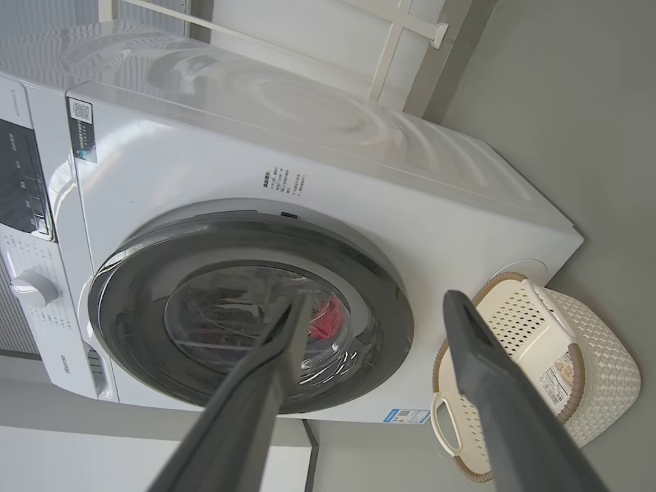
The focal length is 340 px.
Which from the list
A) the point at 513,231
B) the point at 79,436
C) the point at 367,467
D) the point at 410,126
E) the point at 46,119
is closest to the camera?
the point at 46,119

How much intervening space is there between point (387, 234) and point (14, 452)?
7.666 ft

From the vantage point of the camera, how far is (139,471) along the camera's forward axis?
1.718 m

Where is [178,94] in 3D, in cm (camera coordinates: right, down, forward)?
(-17.9, -18.1, 43.6)

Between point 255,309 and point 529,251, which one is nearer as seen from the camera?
point 529,251

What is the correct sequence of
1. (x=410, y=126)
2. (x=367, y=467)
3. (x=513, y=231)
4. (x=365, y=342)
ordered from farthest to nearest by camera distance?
(x=367, y=467), (x=410, y=126), (x=365, y=342), (x=513, y=231)

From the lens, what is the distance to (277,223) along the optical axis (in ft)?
1.287

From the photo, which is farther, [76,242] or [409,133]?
[409,133]

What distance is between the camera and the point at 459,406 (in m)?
0.560

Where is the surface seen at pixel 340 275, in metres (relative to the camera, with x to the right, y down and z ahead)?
(0.017, 0.040, 0.451)

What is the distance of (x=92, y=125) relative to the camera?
379mm

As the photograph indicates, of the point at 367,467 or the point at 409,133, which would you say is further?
the point at 367,467

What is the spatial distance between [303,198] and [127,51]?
348 mm

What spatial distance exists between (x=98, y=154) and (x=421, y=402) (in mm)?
735

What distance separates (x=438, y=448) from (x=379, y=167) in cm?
71.2

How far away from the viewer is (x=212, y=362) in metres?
0.627

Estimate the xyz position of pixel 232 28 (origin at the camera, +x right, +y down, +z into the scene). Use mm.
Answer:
(-323, -743, 1233)

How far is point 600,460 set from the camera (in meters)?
0.391

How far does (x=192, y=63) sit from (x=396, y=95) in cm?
92.5

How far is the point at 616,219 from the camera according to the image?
461 mm

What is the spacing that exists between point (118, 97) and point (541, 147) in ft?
2.321

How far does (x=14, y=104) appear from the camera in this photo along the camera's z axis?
14.66 inches

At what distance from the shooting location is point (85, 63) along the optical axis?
1.436 feet
